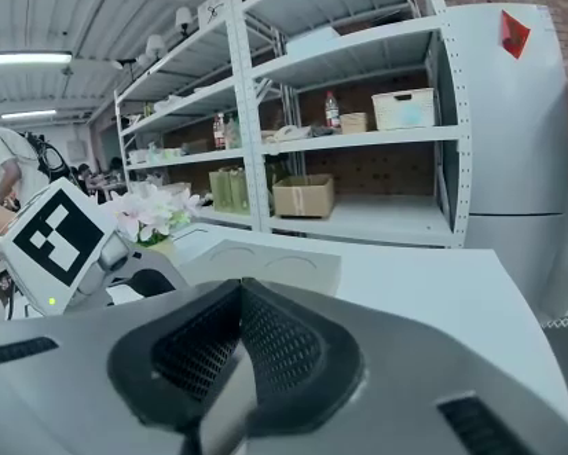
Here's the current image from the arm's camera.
**How far away from the viewer does pixel (317, 184) sit (feet)?**
Approx. 4.1 ft

**From where this photo was taken, how far away is pixel (418, 109) (feet)?**
Approx. 2.2 ft

**is pixel (403, 143) more distant from the lens than pixel (281, 116)
Yes or no?**
No

**Which is more close to camera, pixel (91, 112) or pixel (206, 175)?**
Pixel (206, 175)

**quick q: pixel (186, 165) under 20 ft from the cam? Yes or no?**
Yes

